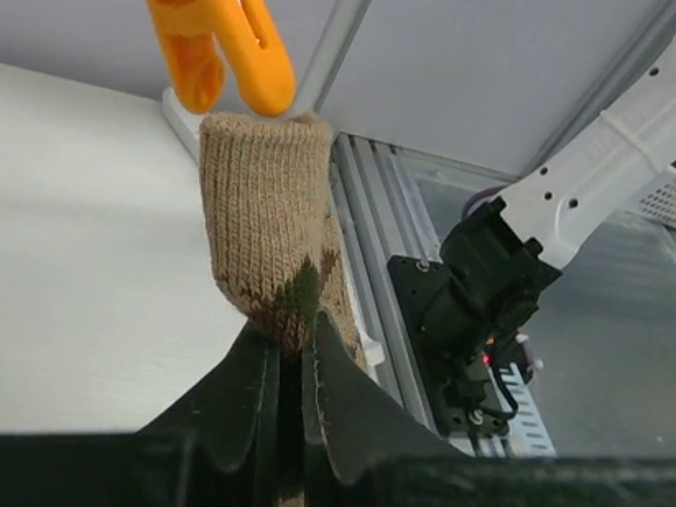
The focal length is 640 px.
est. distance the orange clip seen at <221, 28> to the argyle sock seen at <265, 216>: 38 millimeters
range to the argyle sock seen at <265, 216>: 111 millimeters
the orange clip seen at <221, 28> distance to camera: 119 millimeters
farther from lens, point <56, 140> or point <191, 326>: Point <56, 140>
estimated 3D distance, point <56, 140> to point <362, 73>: 360 millimeters
